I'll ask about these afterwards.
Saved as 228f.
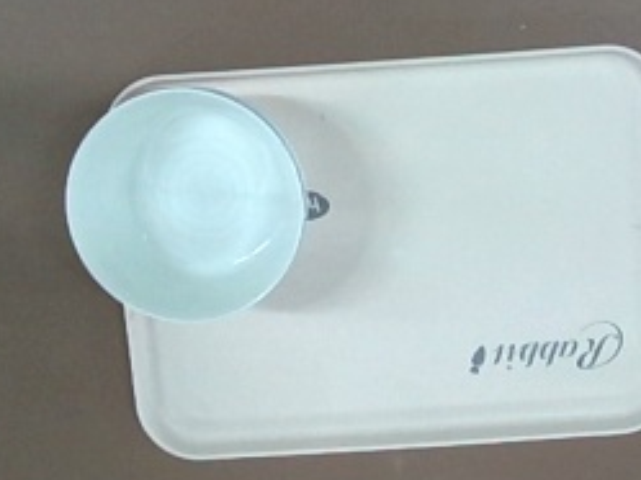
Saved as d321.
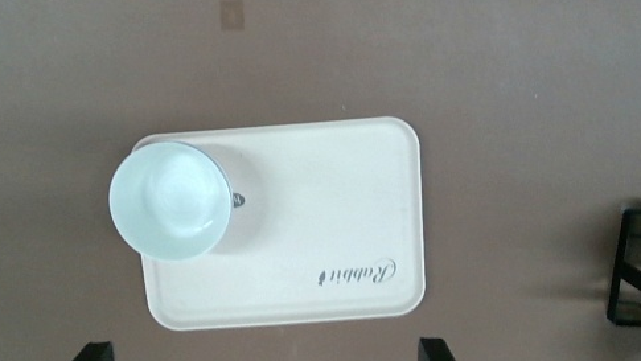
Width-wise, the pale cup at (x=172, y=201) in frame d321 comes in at 11.9 centimetres.
